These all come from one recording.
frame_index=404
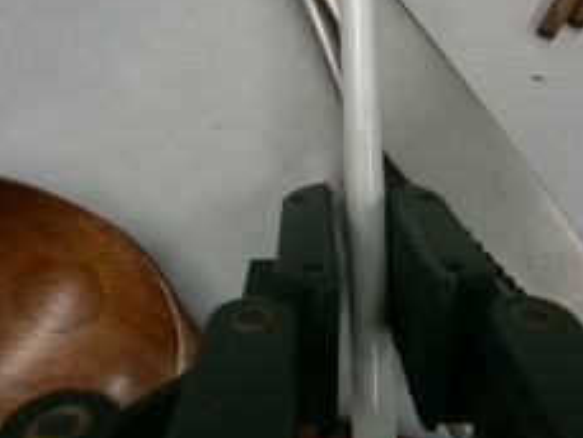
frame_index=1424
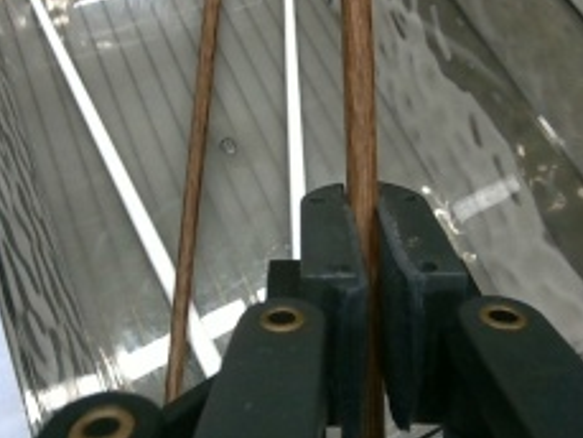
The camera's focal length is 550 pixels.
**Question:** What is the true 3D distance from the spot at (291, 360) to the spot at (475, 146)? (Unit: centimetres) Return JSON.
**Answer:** {"result_cm": 20.0}

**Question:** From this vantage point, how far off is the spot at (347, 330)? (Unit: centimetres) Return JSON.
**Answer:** {"result_cm": 7.5}

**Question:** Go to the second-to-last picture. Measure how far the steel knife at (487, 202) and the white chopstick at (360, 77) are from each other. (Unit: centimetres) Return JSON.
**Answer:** {"result_cm": 3.4}

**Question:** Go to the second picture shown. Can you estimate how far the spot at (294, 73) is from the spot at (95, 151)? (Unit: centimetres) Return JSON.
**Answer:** {"result_cm": 9.1}

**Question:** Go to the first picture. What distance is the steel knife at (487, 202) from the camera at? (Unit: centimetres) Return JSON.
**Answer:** {"result_cm": 10.3}

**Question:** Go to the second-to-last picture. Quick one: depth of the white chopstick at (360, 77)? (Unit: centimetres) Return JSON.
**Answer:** {"result_cm": 9.3}

